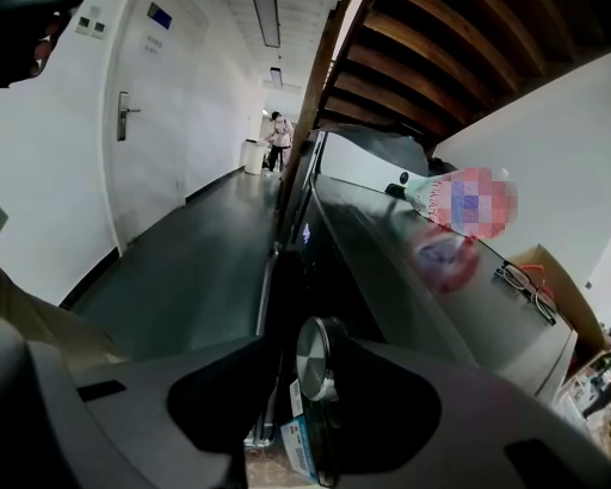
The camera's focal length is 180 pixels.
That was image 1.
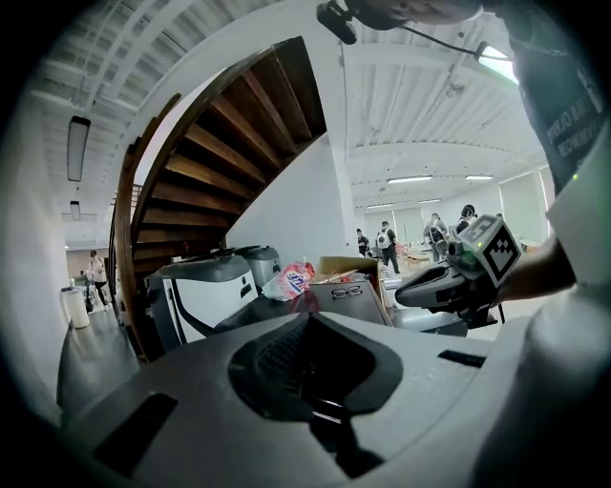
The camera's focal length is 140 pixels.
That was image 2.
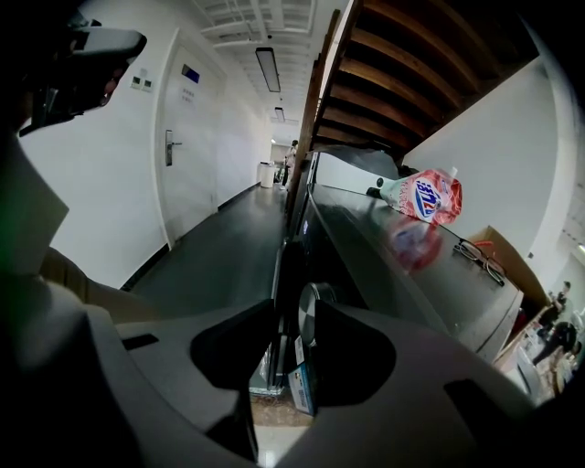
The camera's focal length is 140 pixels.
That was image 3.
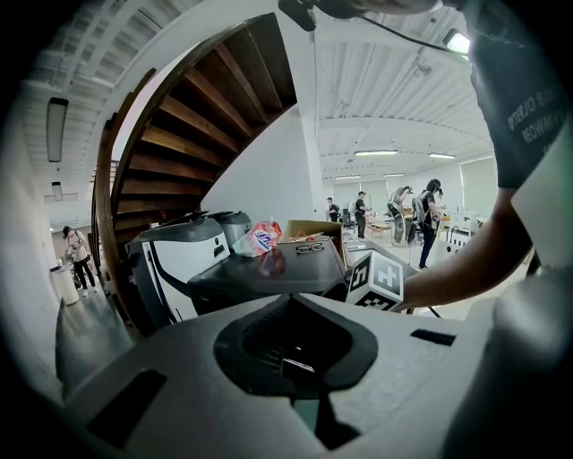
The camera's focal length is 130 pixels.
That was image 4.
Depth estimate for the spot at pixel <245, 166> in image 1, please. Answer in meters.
I'd say 4.59 meters.

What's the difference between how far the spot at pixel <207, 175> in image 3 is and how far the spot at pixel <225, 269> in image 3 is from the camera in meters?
0.52 meters more distance.

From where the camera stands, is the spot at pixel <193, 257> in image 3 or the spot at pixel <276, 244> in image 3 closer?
The spot at pixel <193, 257> in image 3 is closer.

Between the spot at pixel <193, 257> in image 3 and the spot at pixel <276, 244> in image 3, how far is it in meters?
About 0.92 meters.

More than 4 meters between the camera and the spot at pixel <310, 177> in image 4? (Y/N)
N.

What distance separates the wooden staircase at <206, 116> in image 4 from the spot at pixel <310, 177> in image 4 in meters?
Approximately 1.38 meters.

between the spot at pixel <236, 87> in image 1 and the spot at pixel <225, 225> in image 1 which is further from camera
That would be the spot at pixel <236, 87> in image 1.

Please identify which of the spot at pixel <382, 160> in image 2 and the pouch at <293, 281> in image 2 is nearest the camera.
The pouch at <293, 281> in image 2 sits closer.

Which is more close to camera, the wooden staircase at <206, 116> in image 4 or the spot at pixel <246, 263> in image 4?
The spot at pixel <246, 263> in image 4 is in front.

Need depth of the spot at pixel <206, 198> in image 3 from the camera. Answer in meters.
Its depth is about 1.78 meters.

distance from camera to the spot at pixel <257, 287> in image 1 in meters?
1.22 meters.

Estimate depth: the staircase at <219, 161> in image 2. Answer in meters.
About 1.10 meters.

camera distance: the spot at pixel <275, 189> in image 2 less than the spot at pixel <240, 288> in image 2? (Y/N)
N.

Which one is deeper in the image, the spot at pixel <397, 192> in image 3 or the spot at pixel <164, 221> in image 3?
I think the spot at pixel <164, 221> in image 3.

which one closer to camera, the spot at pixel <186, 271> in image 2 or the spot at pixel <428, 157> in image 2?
The spot at pixel <186, 271> in image 2, by the look of it.

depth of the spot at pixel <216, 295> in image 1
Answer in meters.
Depth: 1.05 meters.

